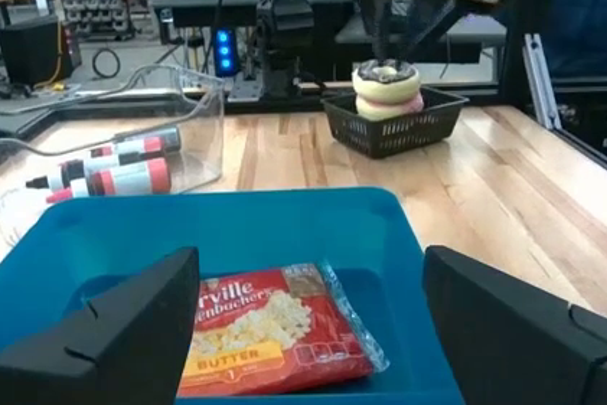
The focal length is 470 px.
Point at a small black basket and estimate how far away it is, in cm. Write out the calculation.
Location: (405, 133)
Edges: (329, 128), (456, 119)
Apparent span = sqrt((456 - 329)^2 + (128 - 119)^2) = 127 px
True span: about 15.7 cm
Depth = focal length * true span / apparent span = 470 * 15.7 / 127 = 58.1 cm
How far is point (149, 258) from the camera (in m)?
0.36
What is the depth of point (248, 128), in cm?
68.0
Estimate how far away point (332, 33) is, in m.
0.99
